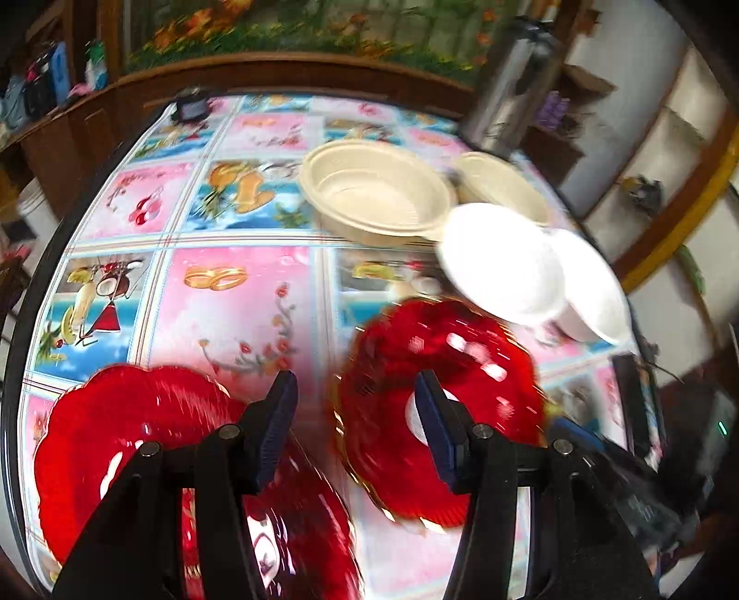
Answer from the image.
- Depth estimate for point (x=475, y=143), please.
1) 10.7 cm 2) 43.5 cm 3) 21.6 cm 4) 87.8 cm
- 2
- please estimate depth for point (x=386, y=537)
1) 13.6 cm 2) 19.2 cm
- 1
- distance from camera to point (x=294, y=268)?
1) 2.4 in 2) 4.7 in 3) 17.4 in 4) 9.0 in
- 4
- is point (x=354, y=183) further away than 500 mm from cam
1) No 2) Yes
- 1
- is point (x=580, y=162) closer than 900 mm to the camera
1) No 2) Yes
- 1
